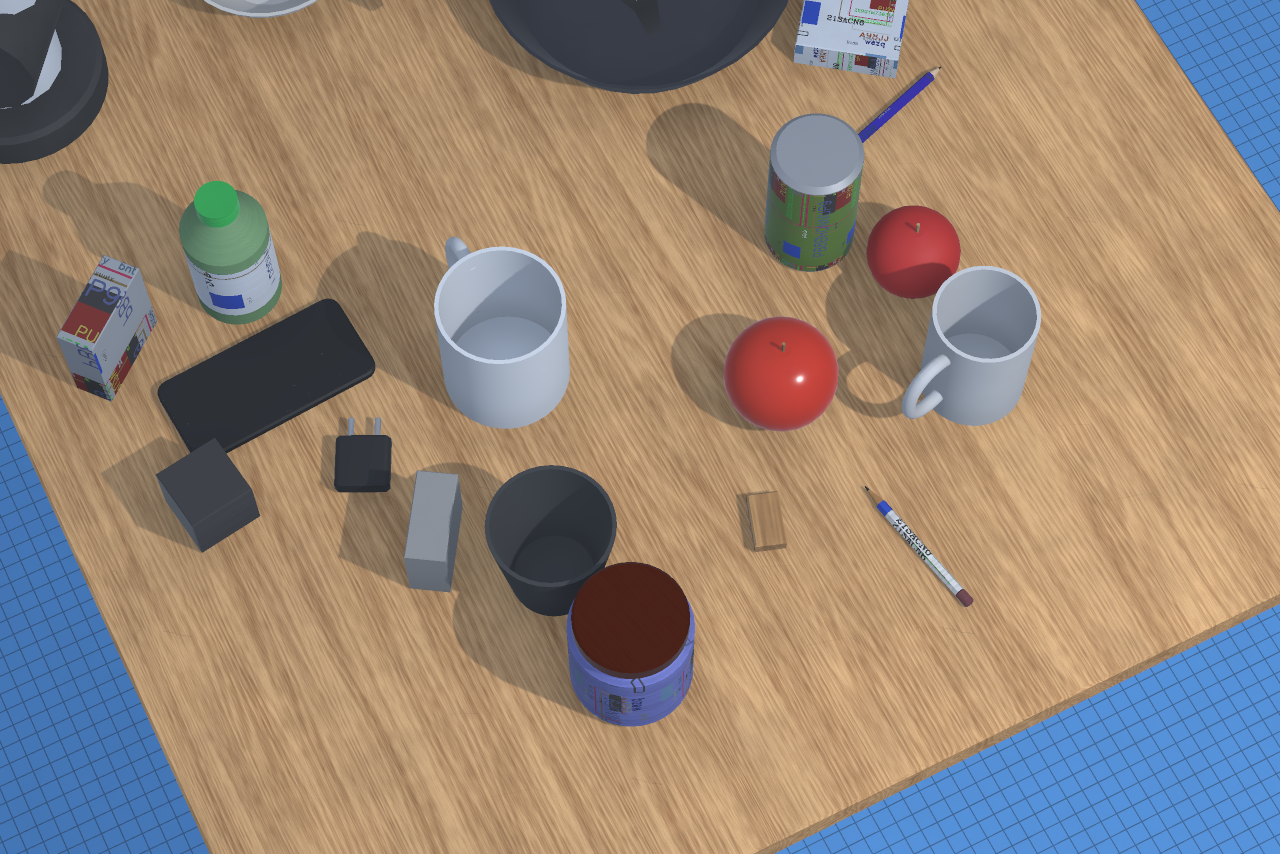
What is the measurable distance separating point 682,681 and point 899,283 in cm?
34.2

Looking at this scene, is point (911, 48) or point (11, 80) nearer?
point (11, 80)

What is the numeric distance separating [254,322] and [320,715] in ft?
1.01

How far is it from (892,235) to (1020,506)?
0.700ft

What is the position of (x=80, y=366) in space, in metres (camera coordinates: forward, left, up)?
(2.032, 0.394, 0.043)

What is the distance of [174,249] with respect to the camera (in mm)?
2123

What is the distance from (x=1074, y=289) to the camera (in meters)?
2.11

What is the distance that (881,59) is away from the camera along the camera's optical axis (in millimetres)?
2162

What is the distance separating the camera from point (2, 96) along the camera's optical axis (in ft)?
6.82

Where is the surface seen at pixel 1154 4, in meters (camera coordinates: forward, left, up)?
(2.986, -0.533, 0.437)

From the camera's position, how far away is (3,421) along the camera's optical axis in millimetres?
2788

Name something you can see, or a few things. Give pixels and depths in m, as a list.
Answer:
- cup [550, 535]: 2.021 m
- box [107, 328]: 2.008 m

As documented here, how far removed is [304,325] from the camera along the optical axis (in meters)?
2.09

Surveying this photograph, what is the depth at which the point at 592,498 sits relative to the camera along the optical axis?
1.96 meters

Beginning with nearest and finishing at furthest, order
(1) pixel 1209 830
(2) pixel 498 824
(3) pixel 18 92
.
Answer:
(2) pixel 498 824, (3) pixel 18 92, (1) pixel 1209 830

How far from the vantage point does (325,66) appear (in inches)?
86.17

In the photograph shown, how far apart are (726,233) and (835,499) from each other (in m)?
0.23

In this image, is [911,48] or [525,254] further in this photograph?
[911,48]
